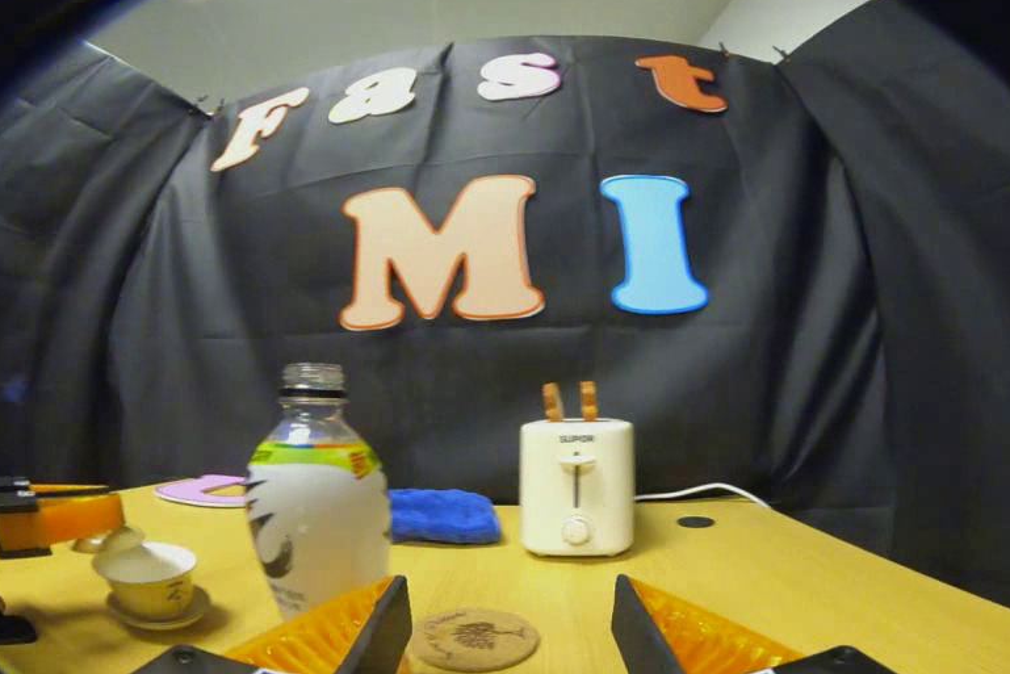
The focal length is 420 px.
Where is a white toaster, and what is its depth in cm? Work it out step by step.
Pixel: (574, 452)
Endpoints: (520, 487), (633, 487)
Size in pixels = 633 - 520 = 113 px
Actual size ≈ 13.3 cm
Depth = focal length * actual size / size in pixels = 420 * 13.3 / 113 = 49.4 cm
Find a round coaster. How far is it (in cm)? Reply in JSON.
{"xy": [469, 639], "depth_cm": 27.1}
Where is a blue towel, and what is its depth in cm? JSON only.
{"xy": [434, 514], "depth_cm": 54.6}
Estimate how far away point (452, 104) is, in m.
0.740
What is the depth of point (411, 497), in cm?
57.4
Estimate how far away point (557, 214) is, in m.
0.720
